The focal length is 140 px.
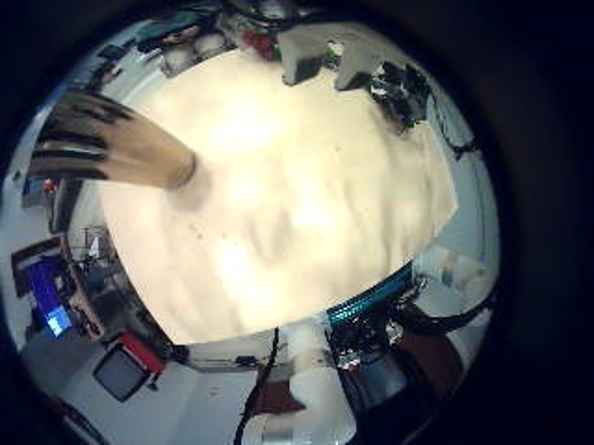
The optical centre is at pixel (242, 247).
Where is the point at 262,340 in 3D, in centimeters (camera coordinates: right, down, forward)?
(17.4, 91.6, 119.2)

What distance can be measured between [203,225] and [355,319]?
0.508m

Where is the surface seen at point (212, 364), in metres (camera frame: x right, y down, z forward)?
(-0.414, 1.514, 1.414)

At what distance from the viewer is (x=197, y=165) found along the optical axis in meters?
0.252

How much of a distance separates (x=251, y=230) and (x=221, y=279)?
0.409 ft

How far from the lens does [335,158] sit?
0.684 ft

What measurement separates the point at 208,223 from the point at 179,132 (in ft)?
0.751

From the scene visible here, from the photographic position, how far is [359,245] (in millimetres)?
237

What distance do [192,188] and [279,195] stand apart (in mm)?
176

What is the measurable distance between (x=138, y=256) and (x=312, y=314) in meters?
0.474

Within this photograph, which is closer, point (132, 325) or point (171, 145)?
point (171, 145)

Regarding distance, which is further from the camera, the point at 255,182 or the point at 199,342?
the point at 199,342

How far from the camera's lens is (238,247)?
0.277 metres

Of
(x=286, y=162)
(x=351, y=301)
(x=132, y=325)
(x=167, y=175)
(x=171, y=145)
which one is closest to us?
(x=171, y=145)

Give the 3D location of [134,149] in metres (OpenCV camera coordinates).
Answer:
(-0.130, -0.116, 0.112)

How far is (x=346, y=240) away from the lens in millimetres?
240

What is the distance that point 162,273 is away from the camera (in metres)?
0.322

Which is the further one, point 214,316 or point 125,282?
point 125,282

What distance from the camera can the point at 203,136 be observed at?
0.235 metres

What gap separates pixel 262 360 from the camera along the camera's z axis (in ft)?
4.156

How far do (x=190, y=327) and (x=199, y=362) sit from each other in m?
1.761

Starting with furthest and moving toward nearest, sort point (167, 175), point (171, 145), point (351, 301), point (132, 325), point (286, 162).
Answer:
1. point (132, 325)
2. point (351, 301)
3. point (286, 162)
4. point (167, 175)
5. point (171, 145)

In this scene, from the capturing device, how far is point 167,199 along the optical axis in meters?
0.276
